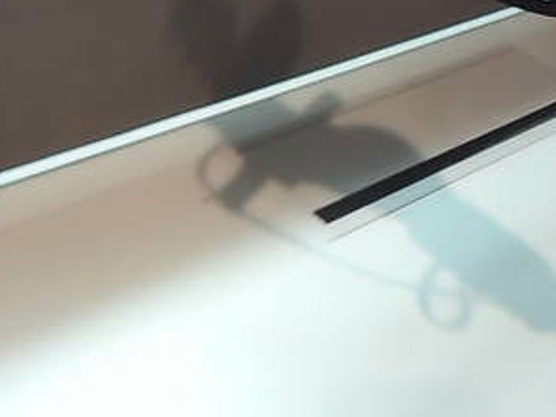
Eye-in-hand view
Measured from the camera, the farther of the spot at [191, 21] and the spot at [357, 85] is the spot at [357, 85].
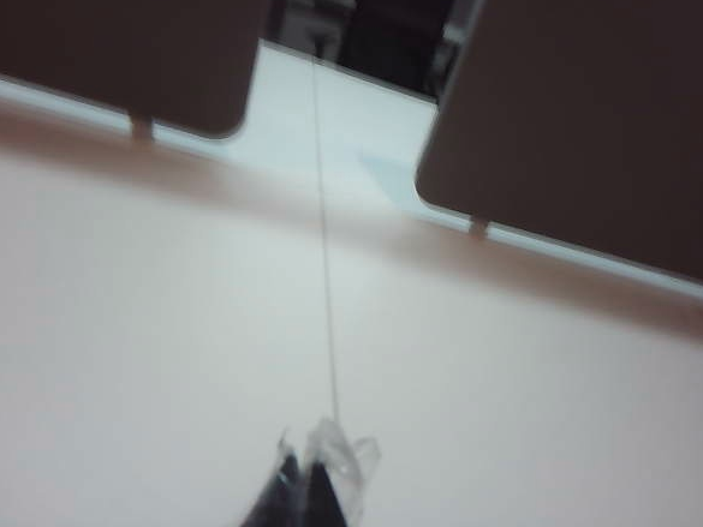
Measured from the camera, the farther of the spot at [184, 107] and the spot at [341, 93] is the spot at [341, 93].
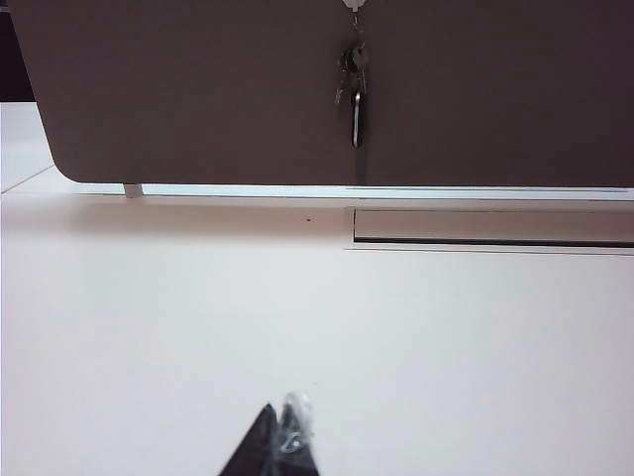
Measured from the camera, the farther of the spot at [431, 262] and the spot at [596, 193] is the spot at [596, 193].
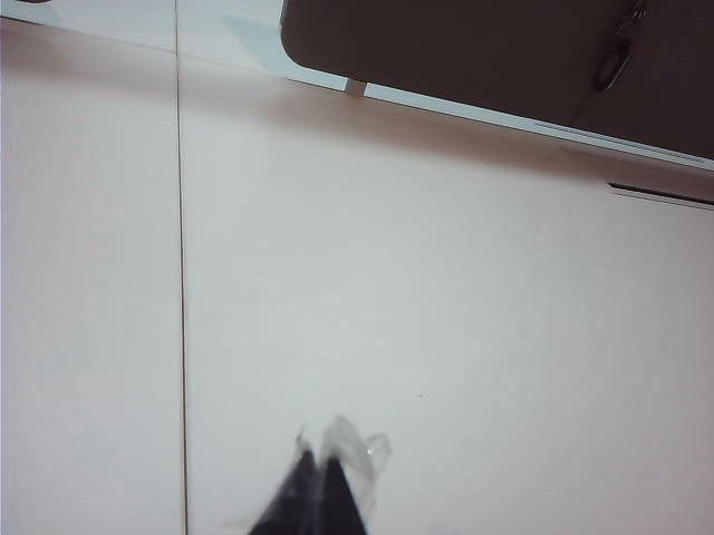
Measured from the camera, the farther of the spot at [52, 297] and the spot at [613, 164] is the spot at [613, 164].
